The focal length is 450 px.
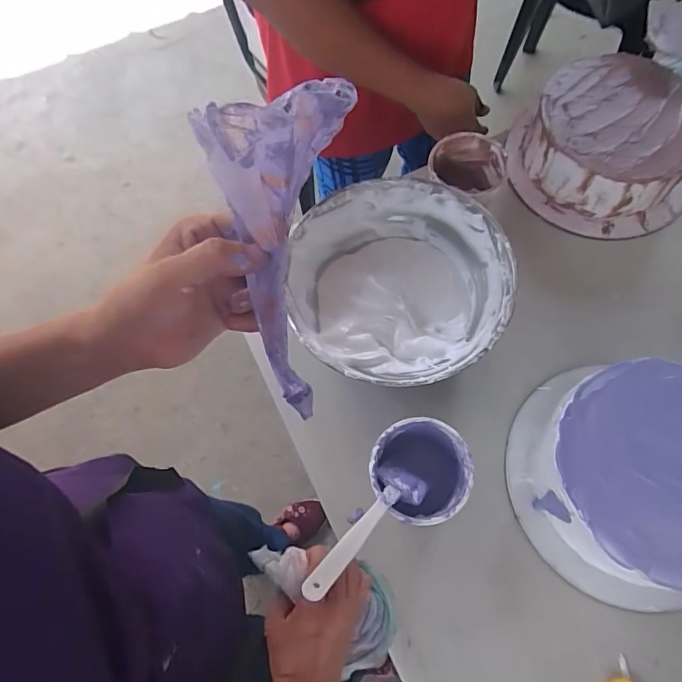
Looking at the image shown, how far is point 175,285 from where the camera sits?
231 millimetres

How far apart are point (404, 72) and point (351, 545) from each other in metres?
0.54

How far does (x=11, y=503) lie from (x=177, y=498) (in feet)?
0.86

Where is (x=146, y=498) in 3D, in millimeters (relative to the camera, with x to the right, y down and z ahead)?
(-183, 149, 435)

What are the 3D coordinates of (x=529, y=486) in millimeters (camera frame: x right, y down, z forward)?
(199, 153, 464)

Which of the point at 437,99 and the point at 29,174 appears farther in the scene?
the point at 29,174

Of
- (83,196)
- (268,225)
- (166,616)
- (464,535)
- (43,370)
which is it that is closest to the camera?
(268,225)

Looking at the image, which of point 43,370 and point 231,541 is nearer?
point 43,370

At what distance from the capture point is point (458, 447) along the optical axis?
42.1 centimetres

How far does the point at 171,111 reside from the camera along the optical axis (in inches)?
64.24

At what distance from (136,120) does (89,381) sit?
1644mm

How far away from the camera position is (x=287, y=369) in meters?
0.29

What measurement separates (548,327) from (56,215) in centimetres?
160.8

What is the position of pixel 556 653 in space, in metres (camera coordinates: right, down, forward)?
(0.204, 0.295, 0.412)

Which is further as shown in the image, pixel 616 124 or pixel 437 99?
pixel 437 99

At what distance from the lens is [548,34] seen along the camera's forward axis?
1.54 meters

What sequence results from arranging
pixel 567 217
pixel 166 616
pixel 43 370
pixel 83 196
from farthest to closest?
1. pixel 83 196
2. pixel 567 217
3. pixel 166 616
4. pixel 43 370

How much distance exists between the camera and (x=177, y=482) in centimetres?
51.0

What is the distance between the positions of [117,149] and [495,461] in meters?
1.62

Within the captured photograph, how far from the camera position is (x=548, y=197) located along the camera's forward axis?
22.71 inches

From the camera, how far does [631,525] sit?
37.4 cm

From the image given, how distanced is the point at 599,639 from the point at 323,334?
1.317ft

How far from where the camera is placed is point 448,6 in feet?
1.97
